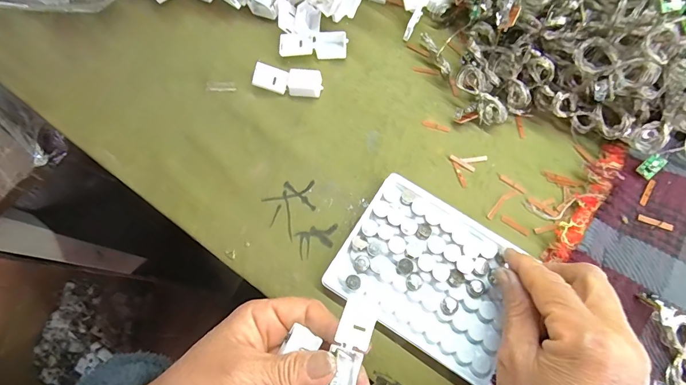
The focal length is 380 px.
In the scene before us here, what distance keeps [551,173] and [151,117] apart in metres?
0.318

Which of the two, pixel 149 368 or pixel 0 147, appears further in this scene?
pixel 0 147

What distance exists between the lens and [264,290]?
0.871ft

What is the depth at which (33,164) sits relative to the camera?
33.5cm

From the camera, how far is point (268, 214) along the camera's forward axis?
0.283 metres

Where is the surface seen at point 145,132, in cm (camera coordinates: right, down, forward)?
(-15.6, -4.7, 29.9)

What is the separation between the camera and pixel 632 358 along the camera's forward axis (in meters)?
0.176

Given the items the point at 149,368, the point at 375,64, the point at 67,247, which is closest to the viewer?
the point at 149,368

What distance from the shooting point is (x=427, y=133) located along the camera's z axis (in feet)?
0.991

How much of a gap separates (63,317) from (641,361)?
42.78 inches

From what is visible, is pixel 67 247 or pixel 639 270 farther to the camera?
pixel 67 247

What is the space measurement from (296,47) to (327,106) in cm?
5.7

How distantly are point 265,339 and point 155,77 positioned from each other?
23.1 centimetres

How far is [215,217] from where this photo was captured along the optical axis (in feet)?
0.928

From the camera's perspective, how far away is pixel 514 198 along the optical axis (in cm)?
28.6

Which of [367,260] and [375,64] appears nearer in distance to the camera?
[367,260]

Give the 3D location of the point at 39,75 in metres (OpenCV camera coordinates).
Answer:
(-0.257, -0.099, 0.320)

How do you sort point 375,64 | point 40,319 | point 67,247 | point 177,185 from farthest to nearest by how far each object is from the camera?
point 40,319 → point 67,247 → point 375,64 → point 177,185

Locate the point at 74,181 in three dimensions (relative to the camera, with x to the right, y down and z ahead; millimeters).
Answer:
(-634, -26, 893)

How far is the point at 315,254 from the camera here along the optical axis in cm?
27.5

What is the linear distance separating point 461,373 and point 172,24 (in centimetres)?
35.6

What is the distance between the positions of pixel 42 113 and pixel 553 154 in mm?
412

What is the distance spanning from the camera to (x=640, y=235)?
26.3 cm
